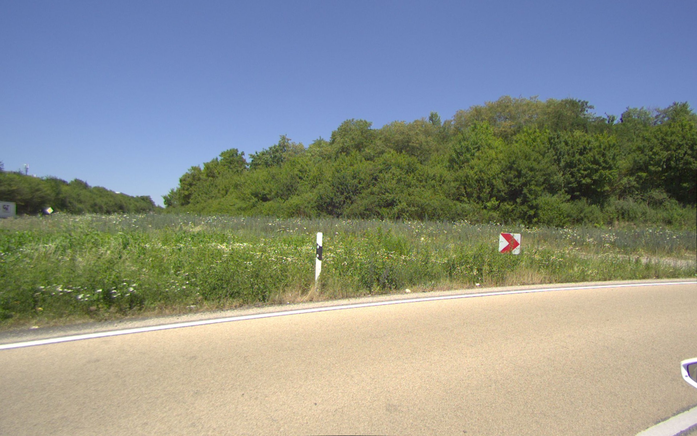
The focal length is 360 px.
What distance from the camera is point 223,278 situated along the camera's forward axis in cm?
577

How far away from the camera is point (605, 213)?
36.9m

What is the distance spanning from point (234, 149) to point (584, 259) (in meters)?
74.4

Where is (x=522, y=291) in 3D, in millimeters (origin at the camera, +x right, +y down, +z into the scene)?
(3324, 1318, 6949)

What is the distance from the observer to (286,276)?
6324 millimetres

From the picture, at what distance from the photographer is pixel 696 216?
32.9 meters

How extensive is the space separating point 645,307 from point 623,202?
3885 cm

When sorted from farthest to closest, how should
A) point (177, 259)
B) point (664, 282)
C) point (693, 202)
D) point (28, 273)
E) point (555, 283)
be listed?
point (693, 202)
point (664, 282)
point (555, 283)
point (177, 259)
point (28, 273)

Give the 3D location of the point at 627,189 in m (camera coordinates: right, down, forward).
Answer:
(29.94, -3.26, 38.75)

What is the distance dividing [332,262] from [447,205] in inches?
1398

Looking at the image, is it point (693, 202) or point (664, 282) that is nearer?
point (664, 282)

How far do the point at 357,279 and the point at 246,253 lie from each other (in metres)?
2.46

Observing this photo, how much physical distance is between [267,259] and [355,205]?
38.3 meters

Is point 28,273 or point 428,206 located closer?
point 28,273

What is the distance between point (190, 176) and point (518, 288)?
236 ft

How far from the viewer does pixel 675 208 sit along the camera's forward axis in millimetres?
34444

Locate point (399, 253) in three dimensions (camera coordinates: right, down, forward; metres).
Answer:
(1.23, 0.80, 9.05)

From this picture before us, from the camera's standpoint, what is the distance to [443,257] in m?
8.97

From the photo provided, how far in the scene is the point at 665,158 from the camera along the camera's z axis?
36001 mm

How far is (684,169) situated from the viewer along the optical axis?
34726 mm

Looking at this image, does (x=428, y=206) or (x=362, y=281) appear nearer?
(x=362, y=281)

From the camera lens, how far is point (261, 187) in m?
53.9

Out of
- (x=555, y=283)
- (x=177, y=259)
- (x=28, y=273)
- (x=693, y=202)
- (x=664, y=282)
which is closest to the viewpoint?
(x=28, y=273)
